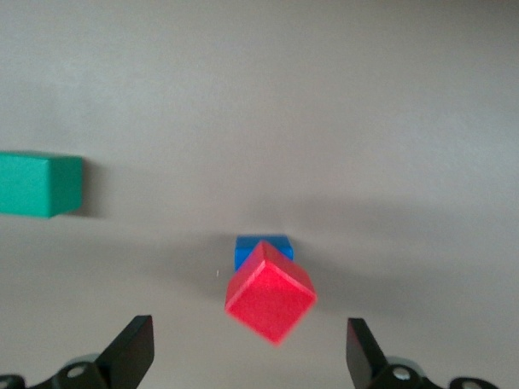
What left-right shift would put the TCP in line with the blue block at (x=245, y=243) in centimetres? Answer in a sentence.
Measured sideways from the fingers, the position of the blue block at (x=245, y=243) is 1.5 centimeters to the left.

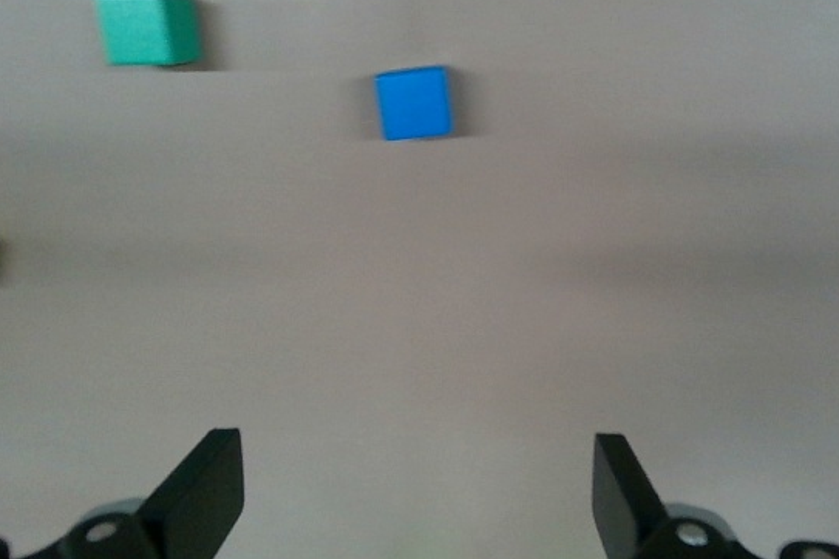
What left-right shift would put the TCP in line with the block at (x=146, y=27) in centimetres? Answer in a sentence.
Measured sideways from the fingers, the position of the block at (x=146, y=27) is 21.6 centimeters to the left.

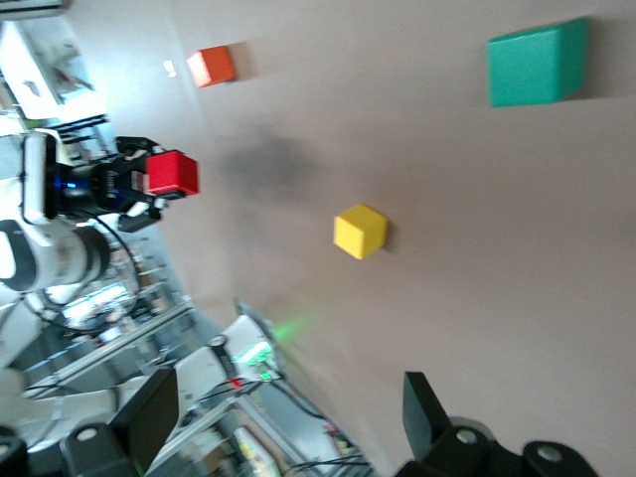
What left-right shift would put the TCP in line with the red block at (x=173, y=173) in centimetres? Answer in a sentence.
Measured sideways from the fingers, the position of the red block at (x=173, y=173) is 17.6 centimeters to the left.

